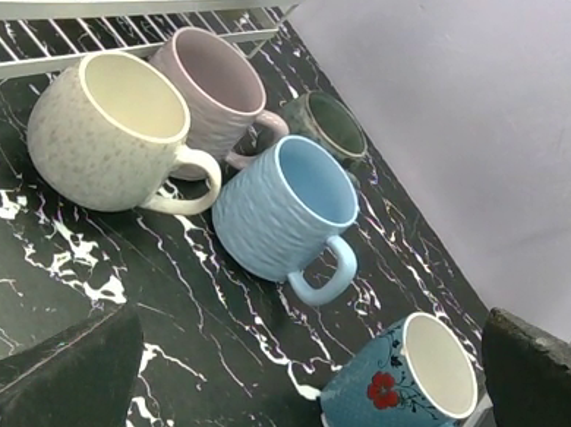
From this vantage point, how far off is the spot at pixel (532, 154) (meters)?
That's 0.709 meters.
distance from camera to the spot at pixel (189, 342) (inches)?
Depth: 16.0 inches.
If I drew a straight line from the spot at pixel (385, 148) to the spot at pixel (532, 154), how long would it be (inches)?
That's roughly 7.8 inches.
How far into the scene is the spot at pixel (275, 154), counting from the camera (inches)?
Depth: 17.9 inches.
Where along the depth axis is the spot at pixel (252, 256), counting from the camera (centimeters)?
About 46.9 centimeters.
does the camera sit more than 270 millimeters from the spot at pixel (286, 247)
yes
